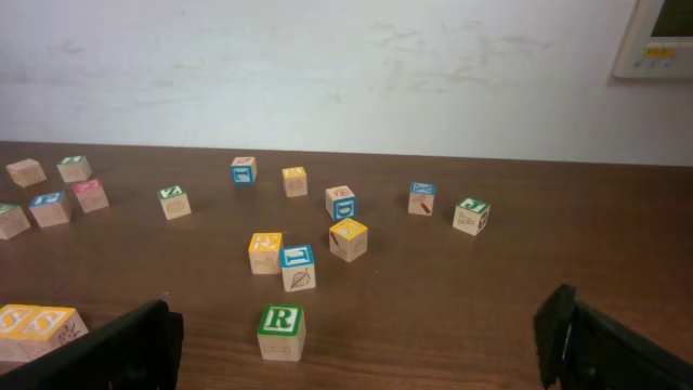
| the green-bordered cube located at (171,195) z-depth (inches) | 17 |
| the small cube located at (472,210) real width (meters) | 0.04 |
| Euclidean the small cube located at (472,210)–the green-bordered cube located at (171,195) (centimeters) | 37 |
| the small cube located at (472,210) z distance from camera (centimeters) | 41 |
